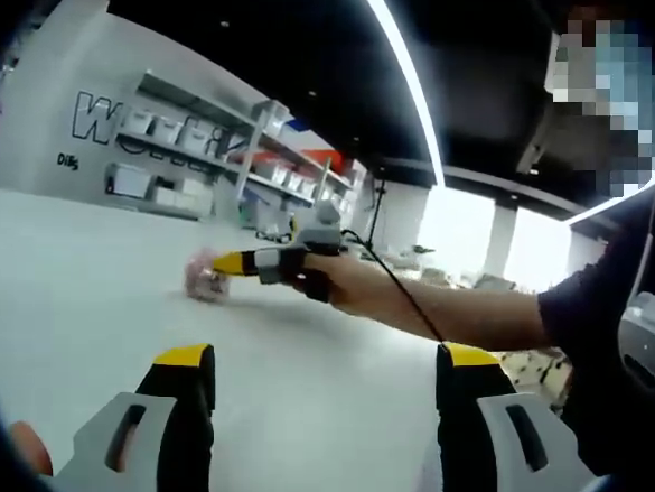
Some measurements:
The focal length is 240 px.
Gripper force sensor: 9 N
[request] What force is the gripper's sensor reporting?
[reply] 9 N
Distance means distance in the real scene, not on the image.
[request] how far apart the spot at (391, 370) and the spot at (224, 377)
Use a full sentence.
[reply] The vector from the spot at (391, 370) to the spot at (224, 377) has a length of 20.3cm.
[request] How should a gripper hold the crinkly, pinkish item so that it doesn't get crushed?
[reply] Gently, with a light grip
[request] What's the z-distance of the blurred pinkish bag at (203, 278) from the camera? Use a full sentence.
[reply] From the viewpoint of this photo, the blurred pinkish bag at (203, 278) is 30.4cm away.
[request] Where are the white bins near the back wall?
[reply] The white bins are on the wall shelves.
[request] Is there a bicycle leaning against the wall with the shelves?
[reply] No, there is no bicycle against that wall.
